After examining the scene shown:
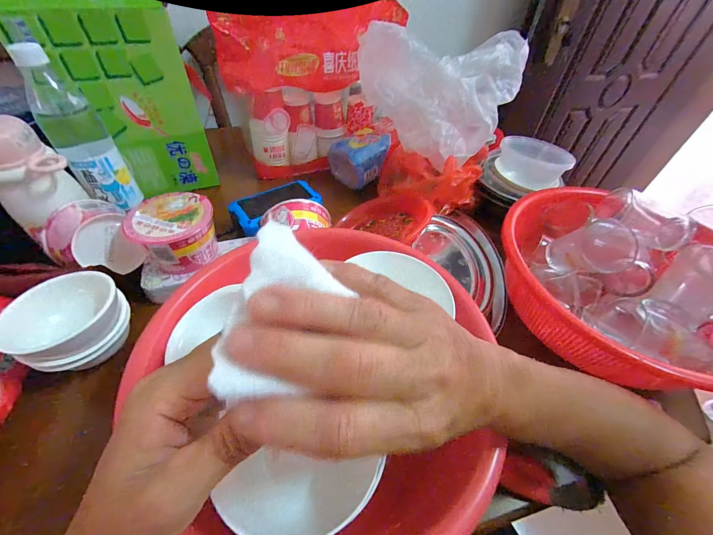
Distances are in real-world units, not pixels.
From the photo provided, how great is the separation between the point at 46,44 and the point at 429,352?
56.8 centimetres

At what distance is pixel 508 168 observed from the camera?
53.5cm

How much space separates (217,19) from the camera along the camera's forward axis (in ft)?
1.460

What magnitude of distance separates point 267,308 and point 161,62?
0.513m

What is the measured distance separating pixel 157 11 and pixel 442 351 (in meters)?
0.557

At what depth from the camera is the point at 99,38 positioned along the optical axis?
1.309 ft

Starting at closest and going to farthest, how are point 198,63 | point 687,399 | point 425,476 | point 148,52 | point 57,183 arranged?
point 425,476 < point 687,399 < point 57,183 < point 148,52 < point 198,63

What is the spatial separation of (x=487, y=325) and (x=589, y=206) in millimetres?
268

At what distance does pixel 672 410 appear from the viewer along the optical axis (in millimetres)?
349

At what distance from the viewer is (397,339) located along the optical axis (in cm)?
13.1

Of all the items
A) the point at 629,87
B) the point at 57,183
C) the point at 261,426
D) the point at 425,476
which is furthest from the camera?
the point at 629,87

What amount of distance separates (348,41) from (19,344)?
1.889 feet

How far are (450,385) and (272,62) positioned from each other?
1.795 feet

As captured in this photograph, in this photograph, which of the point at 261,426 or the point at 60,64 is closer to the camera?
the point at 261,426

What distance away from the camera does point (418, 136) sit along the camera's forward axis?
497 mm

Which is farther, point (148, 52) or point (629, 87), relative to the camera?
point (629, 87)

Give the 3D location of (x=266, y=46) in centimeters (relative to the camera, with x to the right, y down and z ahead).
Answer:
(-13.9, -34.2, 47.6)

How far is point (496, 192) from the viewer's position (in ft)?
1.723

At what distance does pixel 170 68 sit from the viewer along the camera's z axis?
0.456 m

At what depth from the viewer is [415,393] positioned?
0.416ft

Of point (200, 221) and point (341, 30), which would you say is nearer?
point (200, 221)

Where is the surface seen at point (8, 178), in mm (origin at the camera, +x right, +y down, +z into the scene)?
(-396, -101, 350)

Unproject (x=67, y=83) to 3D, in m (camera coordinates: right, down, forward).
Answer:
(-0.380, -0.242, 0.405)
